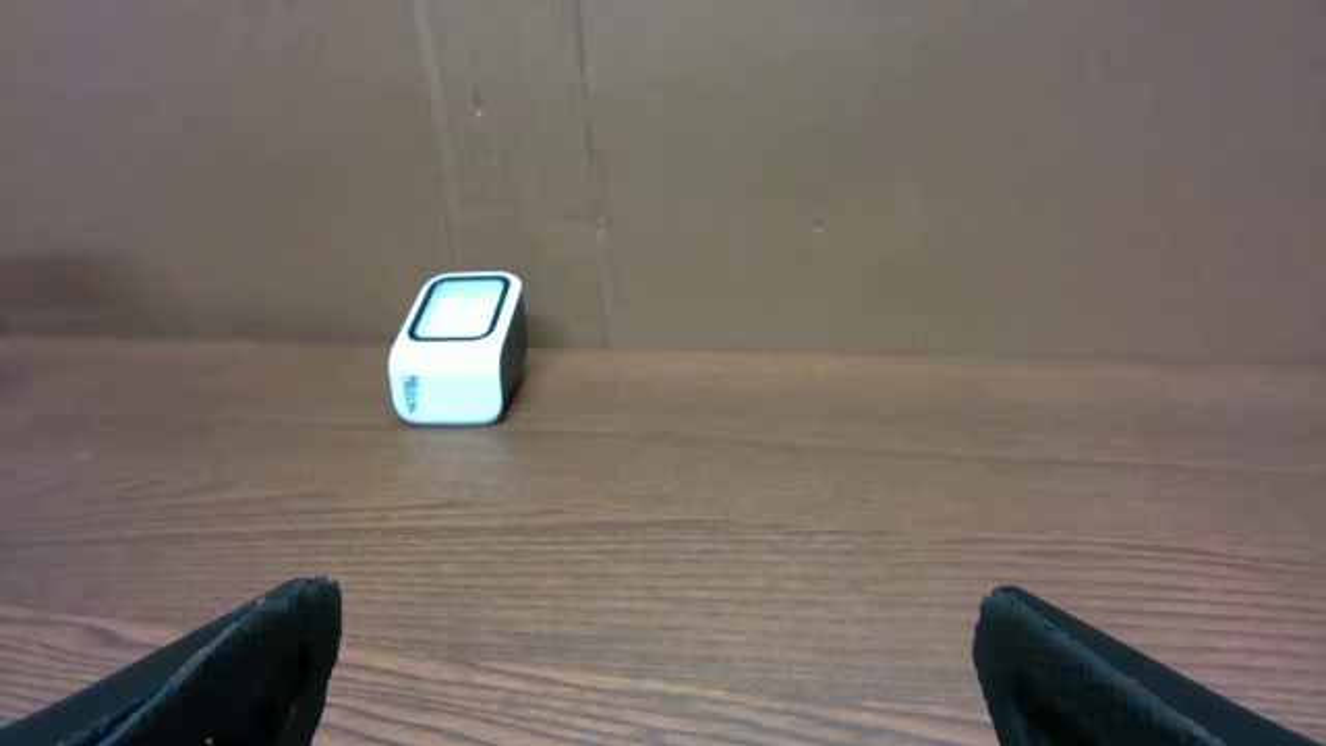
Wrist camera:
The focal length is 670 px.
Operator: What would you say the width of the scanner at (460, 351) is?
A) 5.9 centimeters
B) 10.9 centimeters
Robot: B)
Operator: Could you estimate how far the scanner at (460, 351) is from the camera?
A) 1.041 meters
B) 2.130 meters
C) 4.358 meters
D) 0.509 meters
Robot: D)
